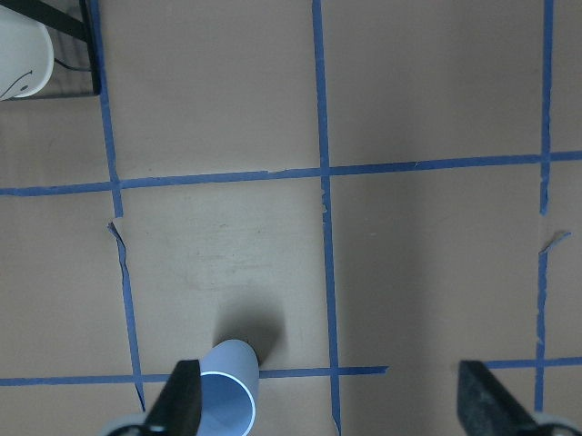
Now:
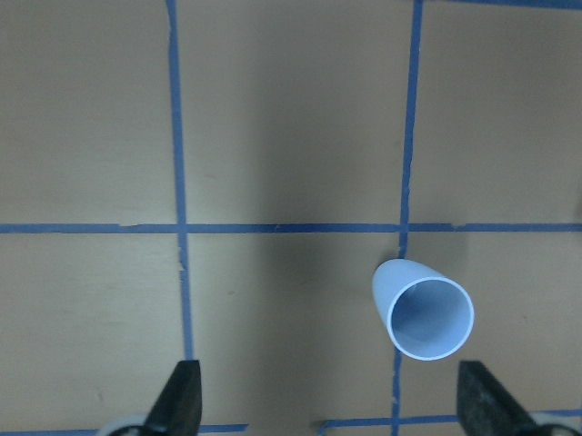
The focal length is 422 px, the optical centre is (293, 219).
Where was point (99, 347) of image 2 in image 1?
[251, 289]
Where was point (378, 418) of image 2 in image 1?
[521, 359]
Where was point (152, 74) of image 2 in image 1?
[295, 26]
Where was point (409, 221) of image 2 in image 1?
[551, 150]
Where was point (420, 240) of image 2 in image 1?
[563, 169]
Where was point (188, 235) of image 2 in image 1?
[330, 178]
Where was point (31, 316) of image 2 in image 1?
[190, 262]
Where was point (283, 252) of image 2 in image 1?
[422, 189]
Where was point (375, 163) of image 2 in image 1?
[513, 94]
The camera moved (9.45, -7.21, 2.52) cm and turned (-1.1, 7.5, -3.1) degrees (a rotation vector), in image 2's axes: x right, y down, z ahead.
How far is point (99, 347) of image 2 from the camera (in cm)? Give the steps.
In image 1: (251, 289)
Lens distortion: small
Corrected for the turn = (251, 289) rotated by (1.1, -7.5, 3.1) degrees = (191, 278)
Disparity in x = 191 - 99 = 92 px
Pixels from centre = 191 - 293 = -102 px
Depth = (focal length × move right - pixels from centre × move ahead) / disparity = (422 × 9.45 - (-102) × 2.52) / 92 = (3987.9 - (-257.04)) / 92 = 4244.94 / 92 = 46.1 cm
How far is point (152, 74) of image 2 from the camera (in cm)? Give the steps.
In image 1: (295, 26)
Lens distortion: small
Corrected for the turn = (295, 26) rotated by (1.1, -7.5, 3.1) degrees = (250, 14)
Disparity in x = 250 - 152 = 98 px
Pixels from centre = 250 - 293 = -43 px
Depth = (focal length × move right - pixels from centre × move ahead) / disparity = (422 × 9.45 - (-43) × 2.52) / 98 = (3987.9 - (-108.36)) / 98 = 4096.26 / 98 = 41.8 cm
